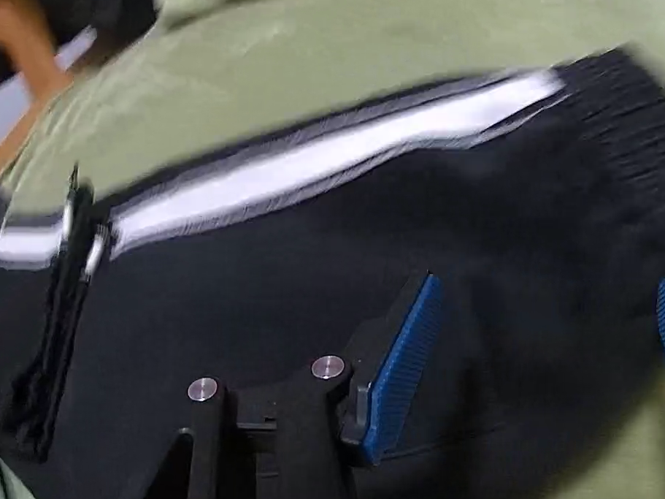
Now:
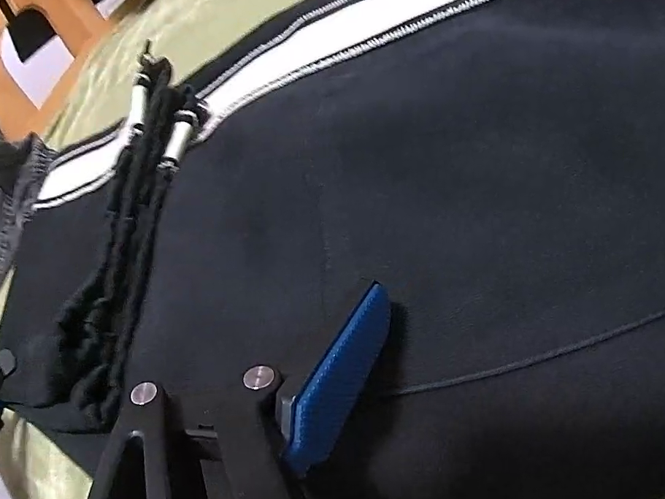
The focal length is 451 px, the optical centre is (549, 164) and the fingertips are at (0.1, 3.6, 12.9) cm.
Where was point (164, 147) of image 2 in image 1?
[84, 262]
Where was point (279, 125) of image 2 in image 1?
[160, 275]
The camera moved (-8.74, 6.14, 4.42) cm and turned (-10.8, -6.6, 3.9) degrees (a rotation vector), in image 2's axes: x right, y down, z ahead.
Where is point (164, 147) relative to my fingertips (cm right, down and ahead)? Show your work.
Same point in image 1: (84, 262)
Lens distortion: too large to triangulate
Depth by eye: about 17.5 cm
Right of the camera: about -20.6 cm
Down from the camera: about -0.9 cm
From the fingertips = (right, down, depth) - fingertips = (-20.6, -0.9, 17.5) - (0.1, 3.6, 12.9) = (-20.7, -4.5, 4.6) cm
If I closed now, would that point be between the fingertips? no
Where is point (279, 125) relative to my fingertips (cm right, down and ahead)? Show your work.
Same point in image 1: (160, 275)
Lens distortion: too large to triangulate
Depth by eye: about 16.4 cm
Right of the camera: about -11.3 cm
Down from the camera: about -1.7 cm
From the fingertips = (right, down, depth) - fingertips = (-11.3, -1.7, 16.4) - (0.1, 3.6, 12.9) = (-11.4, -5.3, 3.5) cm
If I closed now, would that point be between the fingertips? no
